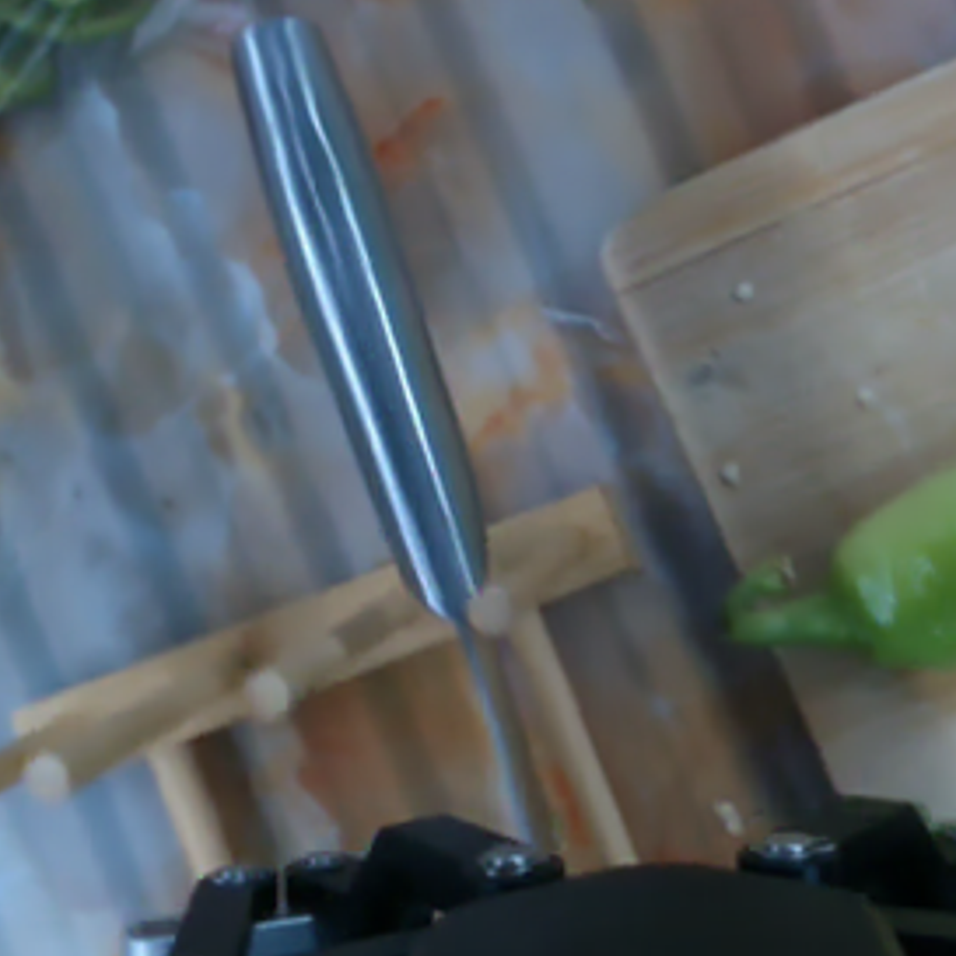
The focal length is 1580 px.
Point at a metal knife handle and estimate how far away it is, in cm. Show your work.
Location: (320, 176)
Edges: (266, 21), (462, 617)
Size in pixels = √((462 − 266)² + (617 − 21)²) = 627 px
True size ≈ 12.0 cm
Distance from the camera = focal length × true size ÷ size in pixels = 1580 × 12.0 ÷ 627 = 30.2 cm
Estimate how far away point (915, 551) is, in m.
0.34
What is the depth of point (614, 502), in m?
0.39
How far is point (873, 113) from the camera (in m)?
0.36
